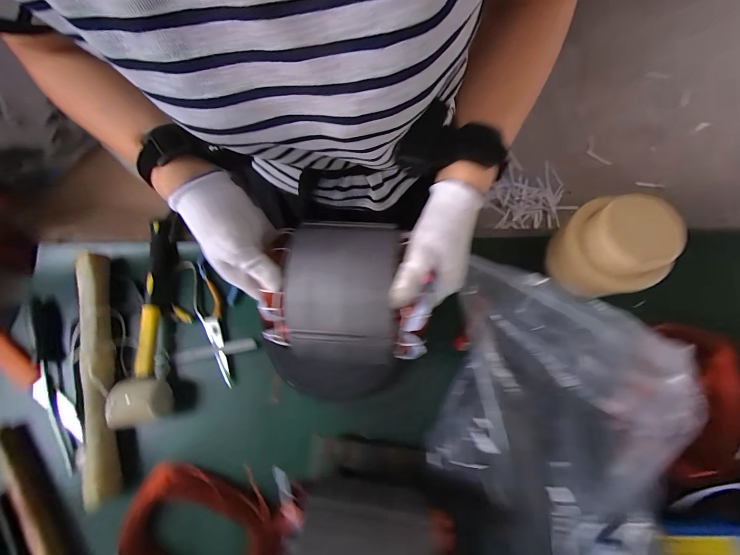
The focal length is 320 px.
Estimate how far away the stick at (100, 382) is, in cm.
41.2
